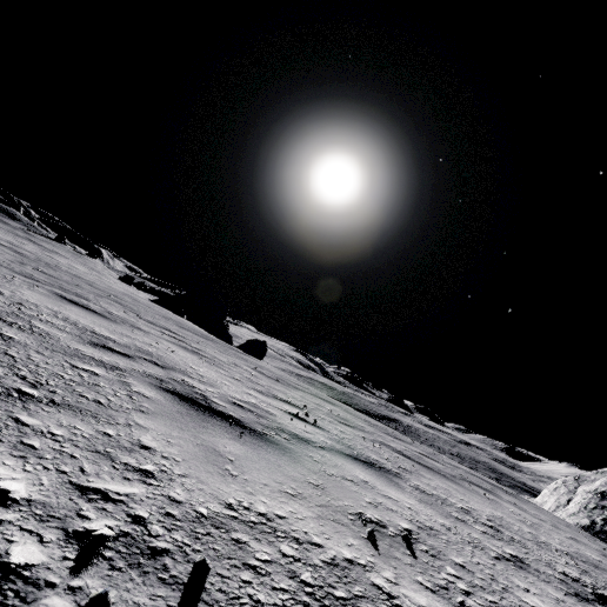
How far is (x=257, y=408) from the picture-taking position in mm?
4010

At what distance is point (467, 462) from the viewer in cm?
5790

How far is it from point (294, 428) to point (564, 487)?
1698 cm

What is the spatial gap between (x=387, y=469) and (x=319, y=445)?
95 cm

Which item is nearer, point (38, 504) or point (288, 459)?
point (38, 504)

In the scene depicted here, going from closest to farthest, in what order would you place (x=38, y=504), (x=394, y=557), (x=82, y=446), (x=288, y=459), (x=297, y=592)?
(x=38, y=504)
(x=297, y=592)
(x=82, y=446)
(x=394, y=557)
(x=288, y=459)

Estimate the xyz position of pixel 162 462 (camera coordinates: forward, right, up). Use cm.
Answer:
(173, -64, -74)

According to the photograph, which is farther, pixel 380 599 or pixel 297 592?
pixel 380 599

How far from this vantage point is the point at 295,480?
2.26m

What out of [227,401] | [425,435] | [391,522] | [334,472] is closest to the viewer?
[391,522]

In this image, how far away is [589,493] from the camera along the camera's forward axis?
1195cm

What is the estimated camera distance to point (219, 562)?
3.88 feet

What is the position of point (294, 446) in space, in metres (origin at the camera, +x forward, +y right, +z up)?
(3.07, -0.06, -1.20)

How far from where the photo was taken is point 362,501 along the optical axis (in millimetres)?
2406

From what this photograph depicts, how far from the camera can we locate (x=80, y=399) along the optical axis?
2.08 meters

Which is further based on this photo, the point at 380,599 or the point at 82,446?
the point at 82,446

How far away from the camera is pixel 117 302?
32.4 ft

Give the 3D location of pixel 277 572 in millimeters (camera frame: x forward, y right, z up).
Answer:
(1255, -88, -929)

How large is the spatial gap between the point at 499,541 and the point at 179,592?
3.16m

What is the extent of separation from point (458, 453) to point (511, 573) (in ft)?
228

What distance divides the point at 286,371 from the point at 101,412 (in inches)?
2992

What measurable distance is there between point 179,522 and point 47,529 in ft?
1.35

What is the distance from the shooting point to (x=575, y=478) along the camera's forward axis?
49.0 ft
